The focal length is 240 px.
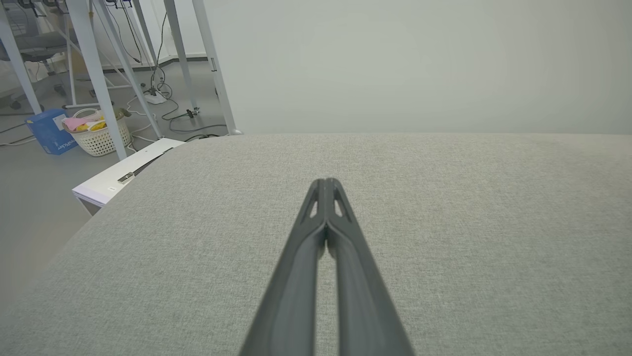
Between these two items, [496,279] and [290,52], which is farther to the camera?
[290,52]

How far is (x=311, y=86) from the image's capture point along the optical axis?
645 mm

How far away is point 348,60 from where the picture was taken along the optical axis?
59.3 centimetres

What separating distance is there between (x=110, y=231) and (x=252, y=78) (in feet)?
1.621

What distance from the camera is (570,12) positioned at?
47.3 centimetres

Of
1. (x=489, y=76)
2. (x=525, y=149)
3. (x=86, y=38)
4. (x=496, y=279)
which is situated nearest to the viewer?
(x=496, y=279)

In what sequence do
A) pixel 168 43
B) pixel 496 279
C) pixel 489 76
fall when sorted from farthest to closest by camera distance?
pixel 168 43, pixel 489 76, pixel 496 279

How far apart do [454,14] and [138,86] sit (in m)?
1.358

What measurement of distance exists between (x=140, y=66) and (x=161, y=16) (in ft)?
1.685

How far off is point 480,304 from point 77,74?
306.0cm

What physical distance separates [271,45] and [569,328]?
2.231 feet

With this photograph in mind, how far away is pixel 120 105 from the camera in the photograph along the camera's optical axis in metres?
1.829

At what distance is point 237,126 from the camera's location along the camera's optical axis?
29.75 inches

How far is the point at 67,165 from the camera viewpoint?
3.946ft

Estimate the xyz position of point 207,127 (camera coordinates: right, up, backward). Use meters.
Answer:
(-0.628, 0.239, -1.382)

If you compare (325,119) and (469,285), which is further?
(325,119)

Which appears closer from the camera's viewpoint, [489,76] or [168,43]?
[489,76]

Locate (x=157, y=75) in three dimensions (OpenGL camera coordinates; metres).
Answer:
(-1.437, 0.845, -2.143)

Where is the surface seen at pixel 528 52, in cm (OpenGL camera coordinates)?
(48.5, 26.6, -53.0)

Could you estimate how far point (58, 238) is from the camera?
0.808m

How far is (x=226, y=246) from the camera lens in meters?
0.257

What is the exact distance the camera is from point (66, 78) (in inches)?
78.06

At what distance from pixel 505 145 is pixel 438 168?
0.161m
